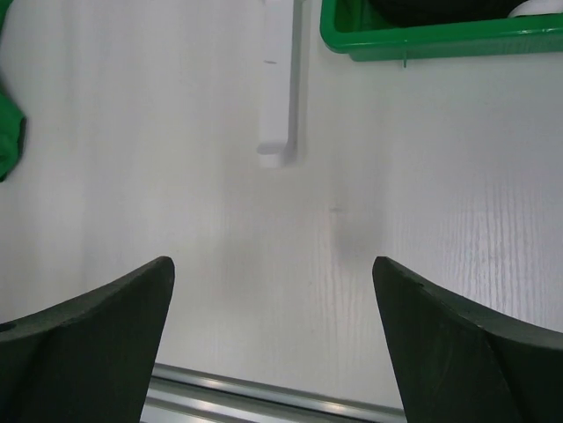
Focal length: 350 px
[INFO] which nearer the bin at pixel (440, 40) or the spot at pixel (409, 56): the bin at pixel (440, 40)
